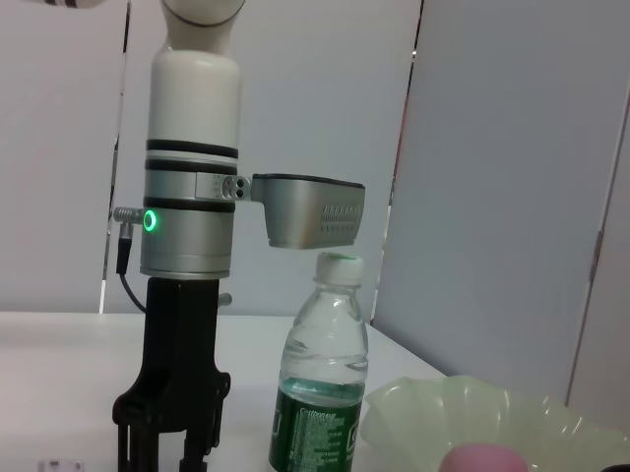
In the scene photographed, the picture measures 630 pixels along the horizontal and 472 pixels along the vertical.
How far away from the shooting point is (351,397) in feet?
1.317

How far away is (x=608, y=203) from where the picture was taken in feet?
1.822

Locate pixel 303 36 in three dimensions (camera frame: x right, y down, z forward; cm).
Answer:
(-2.5, -27.8, 82.9)

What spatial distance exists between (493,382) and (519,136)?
0.915ft

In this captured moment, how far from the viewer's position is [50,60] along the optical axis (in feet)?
2.372

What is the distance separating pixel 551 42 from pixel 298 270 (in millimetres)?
459

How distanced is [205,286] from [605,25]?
18.47 inches

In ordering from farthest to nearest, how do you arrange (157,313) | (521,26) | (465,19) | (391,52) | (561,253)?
(391,52), (465,19), (521,26), (561,253), (157,313)

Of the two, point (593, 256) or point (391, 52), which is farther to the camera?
point (391, 52)

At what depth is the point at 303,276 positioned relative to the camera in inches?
35.47

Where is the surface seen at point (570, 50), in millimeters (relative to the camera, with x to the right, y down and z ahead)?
(252, -190, 611)

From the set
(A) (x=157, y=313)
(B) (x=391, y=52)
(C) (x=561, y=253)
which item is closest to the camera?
(A) (x=157, y=313)

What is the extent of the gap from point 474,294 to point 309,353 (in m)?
0.379

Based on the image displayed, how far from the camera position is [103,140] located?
0.762 metres

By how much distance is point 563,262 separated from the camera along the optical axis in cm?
59.9

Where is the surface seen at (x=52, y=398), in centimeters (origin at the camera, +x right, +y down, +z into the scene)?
(-23.6, 14.2, 52.9)

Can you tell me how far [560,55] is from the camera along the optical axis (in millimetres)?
622

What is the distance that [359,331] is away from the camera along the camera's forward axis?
1.335 ft

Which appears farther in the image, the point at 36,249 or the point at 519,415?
the point at 36,249

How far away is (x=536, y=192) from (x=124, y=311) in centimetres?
54.8

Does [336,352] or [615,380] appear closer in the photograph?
[336,352]

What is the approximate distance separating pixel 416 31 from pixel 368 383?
52.3 cm

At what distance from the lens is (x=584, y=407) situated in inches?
22.22
